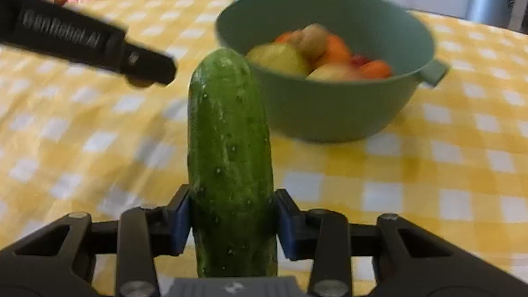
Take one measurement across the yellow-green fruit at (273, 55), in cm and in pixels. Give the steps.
Physical size ≈ 5.1 cm
Edge pixels: (251, 50), (307, 64)
Size in pixels = √((307 − 251)² + (64 − 50)²) = 58 px
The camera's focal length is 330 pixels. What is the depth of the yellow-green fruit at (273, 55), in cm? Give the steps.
Depth = focal length × physical size / size in pixels = 330 × 5.1 / 58 = 29.0 cm
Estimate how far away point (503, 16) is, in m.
1.12
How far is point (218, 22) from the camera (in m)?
0.28
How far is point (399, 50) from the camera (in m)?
0.30
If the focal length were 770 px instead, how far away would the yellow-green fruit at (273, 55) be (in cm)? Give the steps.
Depth = focal length × physical size / size in pixels = 770 × 5.1 / 58 = 67.7 cm
